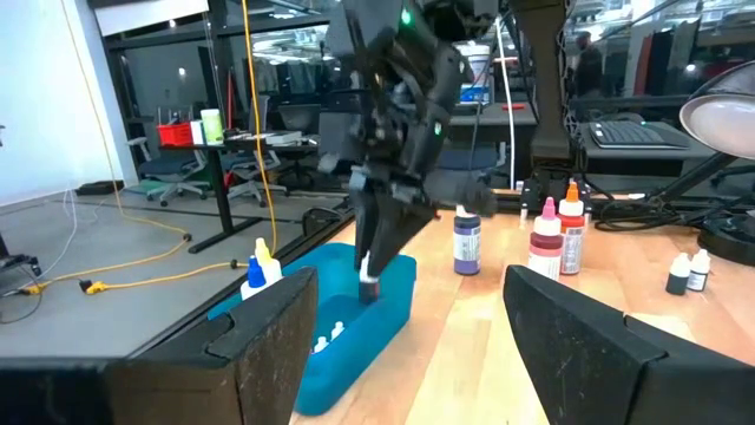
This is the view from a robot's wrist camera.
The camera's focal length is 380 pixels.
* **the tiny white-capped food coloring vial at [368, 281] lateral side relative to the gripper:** left
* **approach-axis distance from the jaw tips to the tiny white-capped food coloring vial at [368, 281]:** 0.21 m
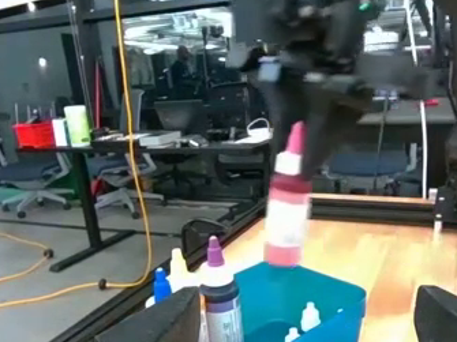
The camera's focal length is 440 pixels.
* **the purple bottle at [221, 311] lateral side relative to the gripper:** left
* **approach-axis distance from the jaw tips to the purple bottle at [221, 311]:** 0.19 m
